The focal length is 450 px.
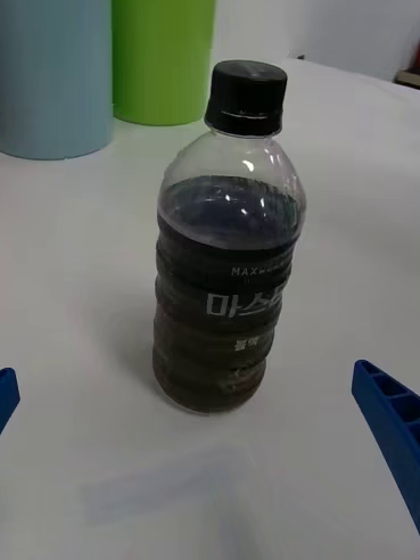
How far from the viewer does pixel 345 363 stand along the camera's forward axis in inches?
11.84

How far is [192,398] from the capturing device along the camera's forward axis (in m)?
0.25

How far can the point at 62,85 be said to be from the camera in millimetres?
448

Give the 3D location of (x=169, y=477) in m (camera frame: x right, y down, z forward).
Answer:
(-0.021, 0.100, 0.231)

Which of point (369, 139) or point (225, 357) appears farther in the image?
point (369, 139)

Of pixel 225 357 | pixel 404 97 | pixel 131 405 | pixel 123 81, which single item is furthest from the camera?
pixel 404 97

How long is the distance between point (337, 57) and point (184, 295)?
1.09 metres

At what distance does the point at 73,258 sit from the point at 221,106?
22.7cm

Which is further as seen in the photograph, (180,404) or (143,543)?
(180,404)

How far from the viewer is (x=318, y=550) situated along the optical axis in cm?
21.5

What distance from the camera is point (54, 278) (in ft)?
1.11

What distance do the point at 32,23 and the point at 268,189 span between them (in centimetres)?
35.9

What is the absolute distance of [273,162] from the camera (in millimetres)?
182

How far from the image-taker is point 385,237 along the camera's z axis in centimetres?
42.2

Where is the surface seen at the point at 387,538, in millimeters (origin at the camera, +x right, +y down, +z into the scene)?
(84, 123, 223)

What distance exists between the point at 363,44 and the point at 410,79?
0.36 metres

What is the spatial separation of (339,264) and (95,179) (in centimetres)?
26.5

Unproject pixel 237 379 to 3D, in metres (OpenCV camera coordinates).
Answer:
(0.014, 0.053, 0.245)

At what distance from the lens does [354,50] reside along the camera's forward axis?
112.9 cm

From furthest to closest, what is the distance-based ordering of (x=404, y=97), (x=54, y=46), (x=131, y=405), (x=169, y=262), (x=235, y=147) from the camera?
(x=404, y=97)
(x=54, y=46)
(x=131, y=405)
(x=169, y=262)
(x=235, y=147)

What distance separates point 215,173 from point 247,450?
0.496 feet

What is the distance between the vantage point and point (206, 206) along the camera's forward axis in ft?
0.60

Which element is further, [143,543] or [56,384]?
[56,384]
